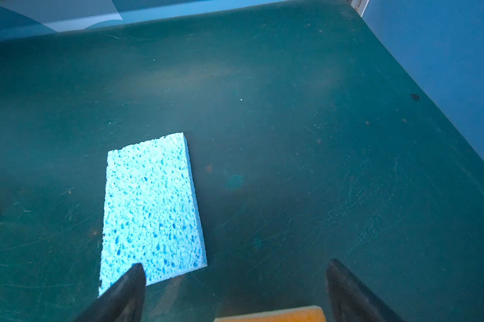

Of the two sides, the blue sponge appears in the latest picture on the left.
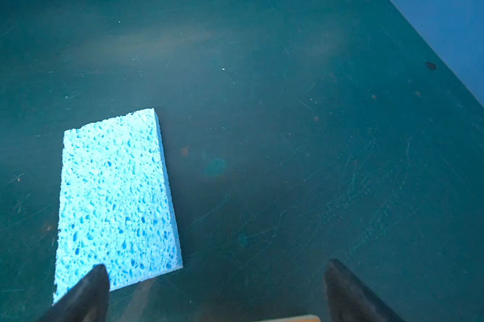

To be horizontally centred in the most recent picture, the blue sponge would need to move right.
